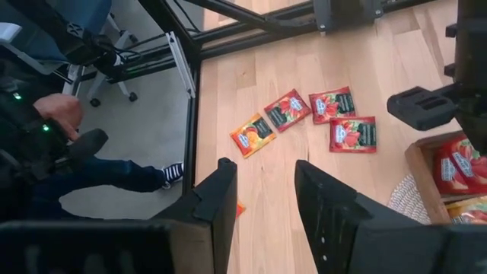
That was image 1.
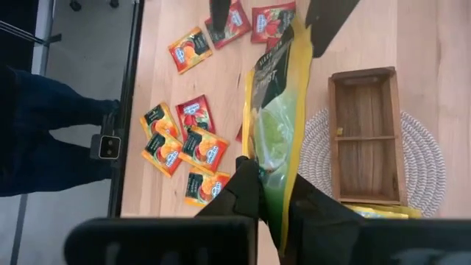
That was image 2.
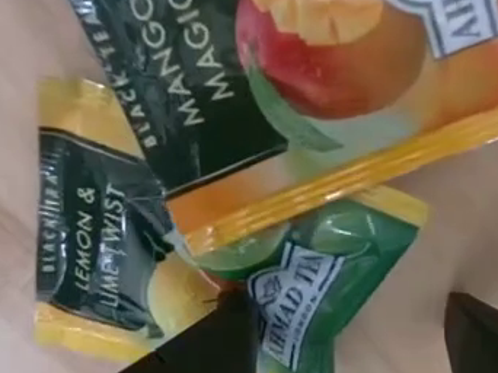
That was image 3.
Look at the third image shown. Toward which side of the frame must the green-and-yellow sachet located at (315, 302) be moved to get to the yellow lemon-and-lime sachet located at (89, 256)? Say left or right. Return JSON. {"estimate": "left"}
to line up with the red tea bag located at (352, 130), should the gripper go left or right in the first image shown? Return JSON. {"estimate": "right"}
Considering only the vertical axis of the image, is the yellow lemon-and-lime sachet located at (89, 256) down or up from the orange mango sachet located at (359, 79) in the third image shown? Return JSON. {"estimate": "down"}
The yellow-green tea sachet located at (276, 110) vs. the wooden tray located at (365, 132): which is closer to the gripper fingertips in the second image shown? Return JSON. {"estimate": "yellow-green tea sachet"}
